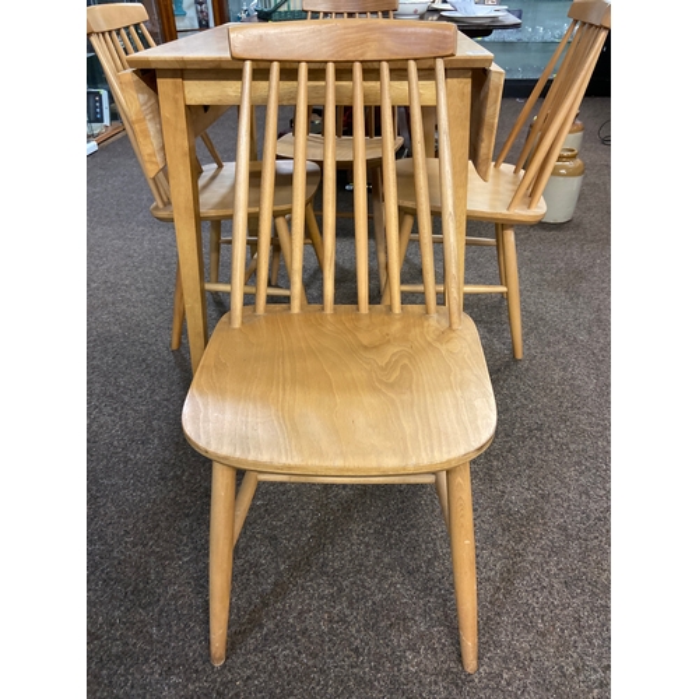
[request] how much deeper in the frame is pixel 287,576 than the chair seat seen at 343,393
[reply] 0.25 meters
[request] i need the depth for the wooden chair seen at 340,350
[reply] 1.28 meters
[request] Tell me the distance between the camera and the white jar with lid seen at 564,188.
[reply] 2.67 meters
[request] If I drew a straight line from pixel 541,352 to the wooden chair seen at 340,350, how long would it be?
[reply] 0.86 meters
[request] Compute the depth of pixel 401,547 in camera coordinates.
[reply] 1.50 meters
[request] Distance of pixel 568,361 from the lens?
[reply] 1.97 meters
